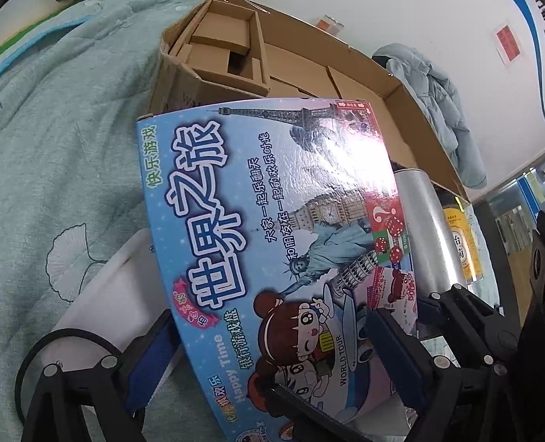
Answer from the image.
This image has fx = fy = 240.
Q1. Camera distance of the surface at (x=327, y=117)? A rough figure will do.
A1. approximately 12 cm

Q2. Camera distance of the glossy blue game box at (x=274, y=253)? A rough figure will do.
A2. approximately 10 cm

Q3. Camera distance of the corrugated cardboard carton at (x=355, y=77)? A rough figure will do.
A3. approximately 48 cm

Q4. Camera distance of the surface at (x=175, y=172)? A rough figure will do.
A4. approximately 10 cm

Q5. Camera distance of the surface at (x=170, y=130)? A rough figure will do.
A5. approximately 10 cm

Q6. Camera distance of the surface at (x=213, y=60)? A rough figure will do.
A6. approximately 22 cm

